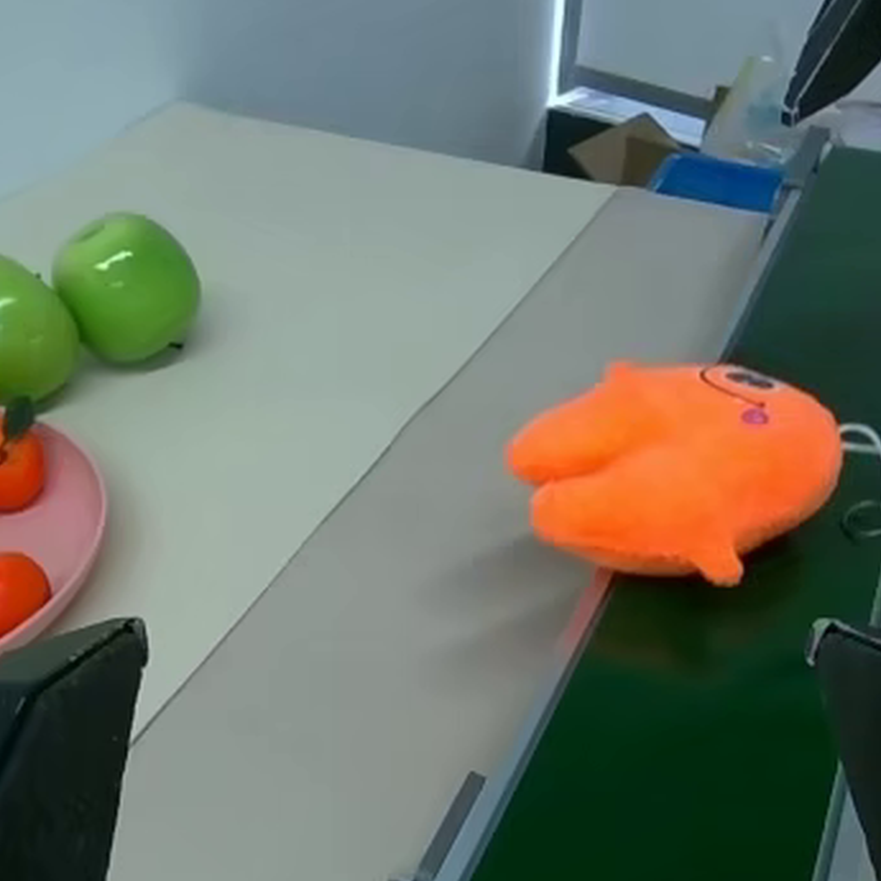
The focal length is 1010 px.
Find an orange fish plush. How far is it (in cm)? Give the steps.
Location: (672, 471)
Edges: (512, 445), (833, 490)
Span in the image = sqrt((833 - 512)^2 + (490 - 445)^2) = 324 px
Actual span ≈ 10.2 cm
Distance from the camera = focal length * actual span / span in the image = 1010 * 10.2 / 324 = 31.8 cm
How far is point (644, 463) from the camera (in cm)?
31.2
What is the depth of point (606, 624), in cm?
30.3
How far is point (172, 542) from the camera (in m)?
0.435
